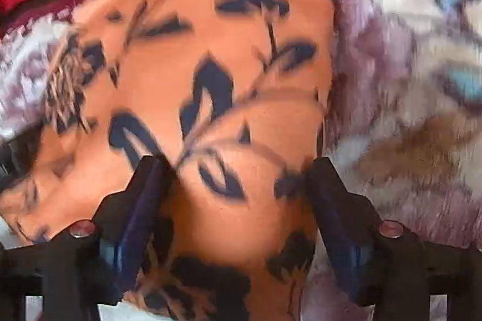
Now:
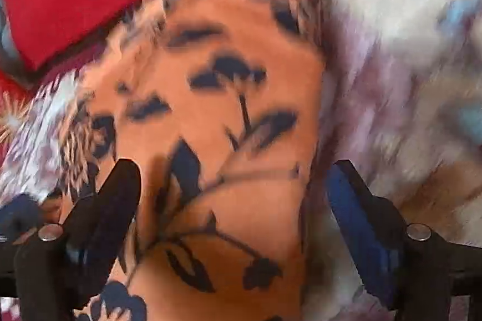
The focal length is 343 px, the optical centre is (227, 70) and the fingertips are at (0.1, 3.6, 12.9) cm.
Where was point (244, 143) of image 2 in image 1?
[273, 65]
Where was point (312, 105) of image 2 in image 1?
[328, 43]
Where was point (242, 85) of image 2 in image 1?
[268, 14]
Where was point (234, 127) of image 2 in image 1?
[263, 49]
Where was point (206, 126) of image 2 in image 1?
[236, 45]
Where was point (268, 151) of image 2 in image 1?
[293, 73]
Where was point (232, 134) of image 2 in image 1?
[262, 55]
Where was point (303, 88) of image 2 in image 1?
[320, 26]
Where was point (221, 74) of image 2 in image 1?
[249, 2]
